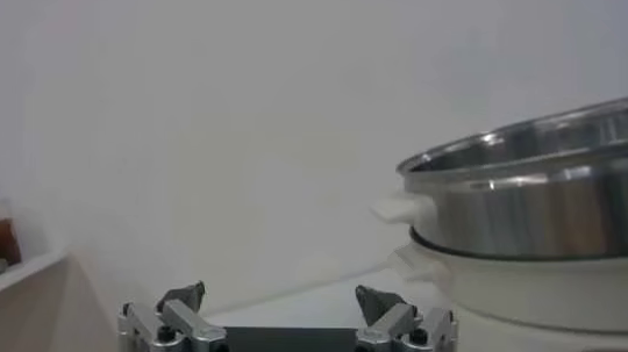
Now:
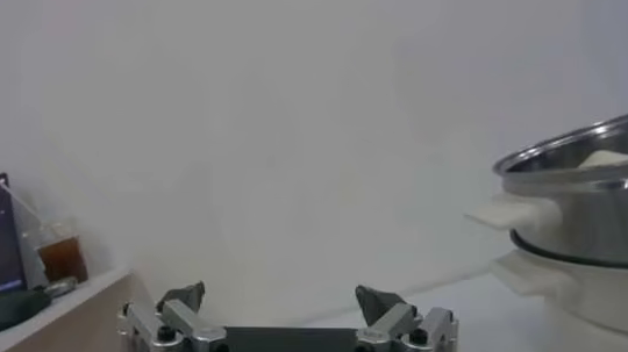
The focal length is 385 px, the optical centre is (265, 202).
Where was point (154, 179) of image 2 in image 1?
[92, 163]
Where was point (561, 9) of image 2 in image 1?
[480, 23]
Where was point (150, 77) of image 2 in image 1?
[90, 58]
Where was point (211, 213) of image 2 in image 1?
[149, 198]
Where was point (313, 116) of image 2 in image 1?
[252, 108]
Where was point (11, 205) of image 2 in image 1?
out of view
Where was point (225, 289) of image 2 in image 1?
[162, 274]
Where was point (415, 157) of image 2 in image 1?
[347, 152]
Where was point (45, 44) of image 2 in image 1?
out of view
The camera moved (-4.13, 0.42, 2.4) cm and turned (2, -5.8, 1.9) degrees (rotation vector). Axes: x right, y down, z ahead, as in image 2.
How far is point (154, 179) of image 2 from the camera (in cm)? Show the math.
In image 1: (92, 163)
Lens distortion: small
Without the rotation = (92, 163) rotated by (-2, 5.8, -1.9) degrees = (136, 183)
Parallax in x = 136 − 154 = -18 px
Pixels from centre = 136 − 265 = -129 px
Depth = (focal length × move right − pixels from centre × move ahead) / parallax = (385 × (-4.13) − (-129) × 2.4) / (-18) = (-1590.05 − (-309.6)) / (-18) = -1280.45 / (-18) = 71.1 cm
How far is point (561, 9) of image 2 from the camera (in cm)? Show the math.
In image 1: (480, 23)
Lens distortion: small
Without the rotation = (480, 23) rotated by (-2, 5.8, -1.9) degrees = (524, 20)
Parallax in x = 524 − 561 = -37 px
Pixels from centre = 524 − 265 = 259 px
Depth = (focal length × move right − pixels from centre × move ahead) / parallax = (385 × (-4.13) − 259 × 2.4) / (-37) = (-1590.05 − 621.6) / (-37) = -2211.65 / (-37) = 59.8 cm
